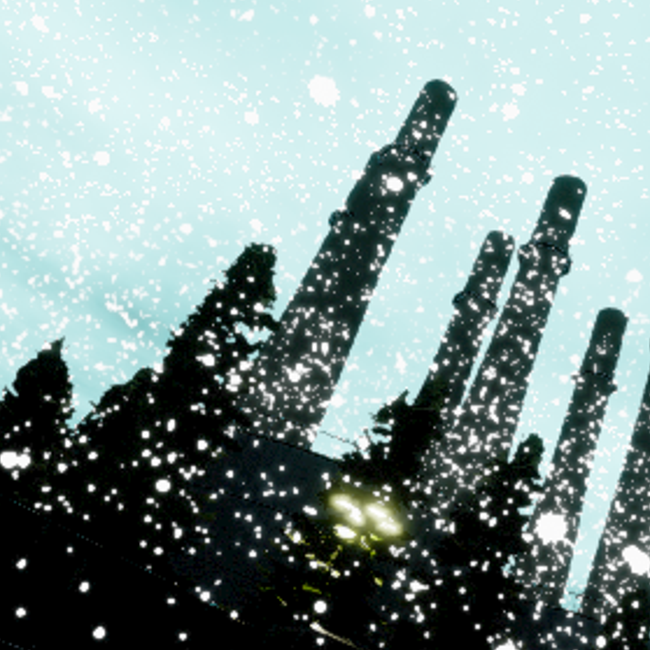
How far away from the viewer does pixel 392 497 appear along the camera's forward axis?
28.3 m

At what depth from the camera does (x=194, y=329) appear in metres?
32.4

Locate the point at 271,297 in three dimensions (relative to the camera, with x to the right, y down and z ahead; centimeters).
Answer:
(-213, -89, 3250)

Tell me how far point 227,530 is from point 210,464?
366cm

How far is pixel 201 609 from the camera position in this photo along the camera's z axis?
18.5 m

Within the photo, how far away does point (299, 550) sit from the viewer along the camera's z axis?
88.1ft

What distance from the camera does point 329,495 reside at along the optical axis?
1092 inches

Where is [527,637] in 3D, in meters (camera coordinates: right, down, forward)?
(11.73, 18.25, 40.71)

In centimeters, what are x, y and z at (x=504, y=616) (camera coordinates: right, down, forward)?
(1082, 1774, 4257)

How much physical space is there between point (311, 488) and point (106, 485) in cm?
895

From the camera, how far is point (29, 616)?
1596 centimetres

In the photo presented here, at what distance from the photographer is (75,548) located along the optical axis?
660 inches

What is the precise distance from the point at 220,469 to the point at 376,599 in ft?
30.6

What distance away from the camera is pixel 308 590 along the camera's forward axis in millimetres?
26375

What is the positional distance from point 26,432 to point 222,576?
38.7 feet

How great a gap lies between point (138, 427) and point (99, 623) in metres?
13.3

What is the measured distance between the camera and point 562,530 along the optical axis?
6.21 feet
